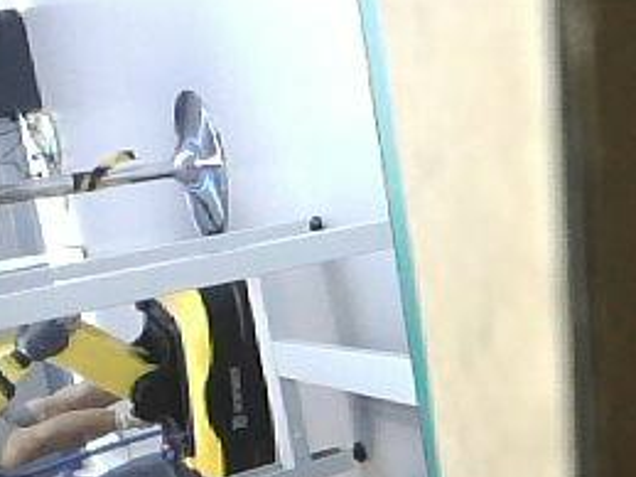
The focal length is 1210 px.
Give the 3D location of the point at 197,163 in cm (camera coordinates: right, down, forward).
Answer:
(-35.1, -22.1, 369.7)

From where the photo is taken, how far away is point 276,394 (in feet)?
10.464

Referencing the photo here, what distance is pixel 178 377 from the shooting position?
3652 millimetres

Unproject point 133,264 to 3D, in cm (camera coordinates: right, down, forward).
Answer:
(-29.0, 4.2, 199.6)

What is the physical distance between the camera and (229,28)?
3.279m

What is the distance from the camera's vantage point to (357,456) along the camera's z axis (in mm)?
3110

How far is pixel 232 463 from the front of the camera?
3.409 metres

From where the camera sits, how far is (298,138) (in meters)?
3.009

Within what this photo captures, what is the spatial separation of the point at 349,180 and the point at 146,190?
59.31 inches

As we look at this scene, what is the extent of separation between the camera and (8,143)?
5.137 metres

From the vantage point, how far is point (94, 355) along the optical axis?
3.639 meters

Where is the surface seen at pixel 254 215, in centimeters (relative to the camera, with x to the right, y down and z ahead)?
(-17.1, -6.3, 337.9)

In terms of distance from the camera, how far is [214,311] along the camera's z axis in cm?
338.2

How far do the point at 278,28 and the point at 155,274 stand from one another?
4.110 feet
